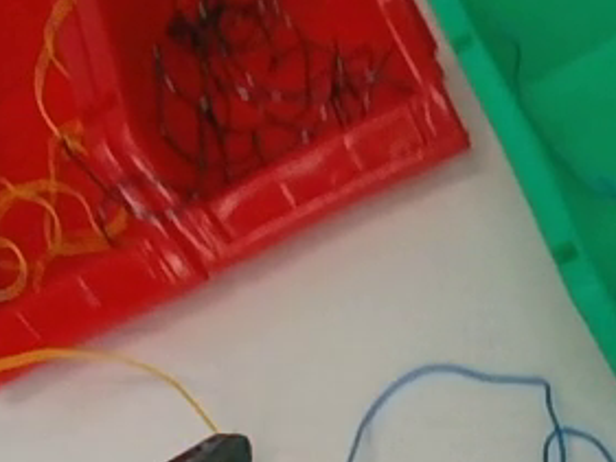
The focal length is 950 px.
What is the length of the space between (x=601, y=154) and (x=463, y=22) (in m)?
0.085

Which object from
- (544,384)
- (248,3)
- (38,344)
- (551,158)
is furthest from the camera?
(248,3)

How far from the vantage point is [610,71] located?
15.11 inches

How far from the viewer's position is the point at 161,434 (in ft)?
1.362

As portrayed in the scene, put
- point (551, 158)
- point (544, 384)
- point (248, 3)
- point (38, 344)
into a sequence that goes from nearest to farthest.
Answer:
point (544, 384) < point (551, 158) < point (38, 344) < point (248, 3)

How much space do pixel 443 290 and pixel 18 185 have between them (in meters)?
0.231

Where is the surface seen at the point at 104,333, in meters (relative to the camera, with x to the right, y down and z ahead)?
(-0.089, 0.048, 0.450)

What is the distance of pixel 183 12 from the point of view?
0.473 meters

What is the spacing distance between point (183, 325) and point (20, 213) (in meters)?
0.111

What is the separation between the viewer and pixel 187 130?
44.3 centimetres

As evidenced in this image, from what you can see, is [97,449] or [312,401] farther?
[97,449]

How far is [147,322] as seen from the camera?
1.451ft

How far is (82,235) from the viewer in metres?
0.468

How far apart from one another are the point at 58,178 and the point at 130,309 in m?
0.112

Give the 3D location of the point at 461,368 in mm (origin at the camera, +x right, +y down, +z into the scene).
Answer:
(60, 54, 365)

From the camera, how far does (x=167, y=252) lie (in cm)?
39.8

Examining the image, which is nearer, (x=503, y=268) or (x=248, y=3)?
(x=503, y=268)

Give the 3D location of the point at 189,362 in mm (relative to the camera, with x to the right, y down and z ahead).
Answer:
(-49, 58, 424)

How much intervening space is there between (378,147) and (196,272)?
9.1 centimetres

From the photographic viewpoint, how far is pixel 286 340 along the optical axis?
40.6 centimetres

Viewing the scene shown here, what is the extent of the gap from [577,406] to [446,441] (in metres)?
0.053

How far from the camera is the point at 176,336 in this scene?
1.418 feet

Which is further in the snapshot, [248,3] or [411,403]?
[248,3]
